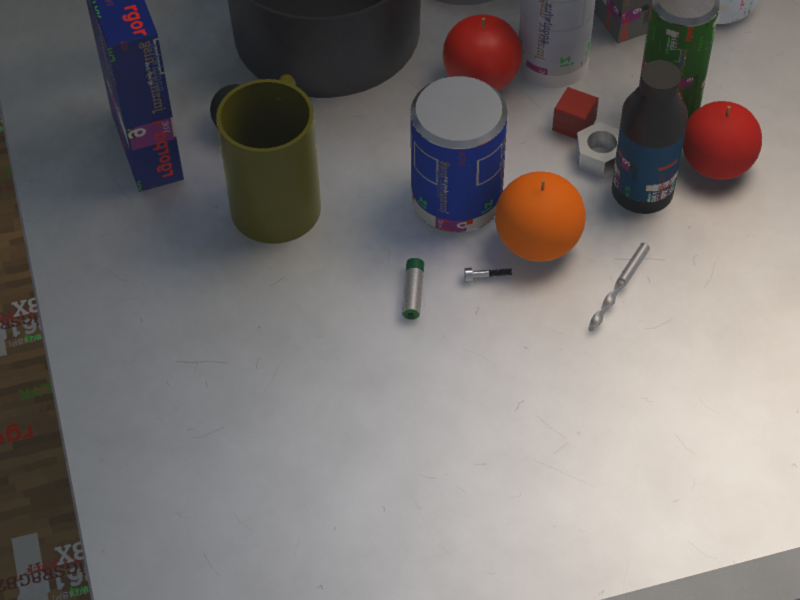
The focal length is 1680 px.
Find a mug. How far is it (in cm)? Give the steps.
Position in the image: (275, 175)
Opposite edges: (259, 80), (284, 242)
Size in pixels = √((284 - 259)² + (242 - 80)²) = 164 px
Actual size ≈ 13.2 cm
Depth = focal length · actual size / size in pixels = 1680 · 13.2 / 164 = 135.2 cm
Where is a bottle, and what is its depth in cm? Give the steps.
Position in the image: (650, 140)
Opposite edges: (619, 132), (683, 141)
Size in pixels = √((683 - 619)² + (141 - 132)²) = 65 px
Actual size ≈ 4.9 cm
Depth = focal length · actual size / size in pixels = 1680 · 4.9 / 65 = 126.6 cm
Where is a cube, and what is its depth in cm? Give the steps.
Position in the image: (574, 112)
Opposite edges: (567, 135), (583, 92)
Size in pixels = √((583 - 567)² + (135 - 92)²) = 46 px
Actual size ≈ 3.8 cm
Depth = focal length · actual size / size in pixels = 1680 · 3.8 / 46 = 138.8 cm
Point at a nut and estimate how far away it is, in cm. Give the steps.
Position in the image: (594, 140)
Opposite edges: (592, 174), (599, 122)
Size in pixels = √((599 - 592)² + (174 - 122)²) = 52 px
Actual size ≈ 4.5 cm
Depth = focal length · actual size / size in pixels = 1680 · 4.5 / 52 = 145.4 cm
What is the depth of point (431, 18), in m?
1.49
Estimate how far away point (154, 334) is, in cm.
129.7
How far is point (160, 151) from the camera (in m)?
1.35
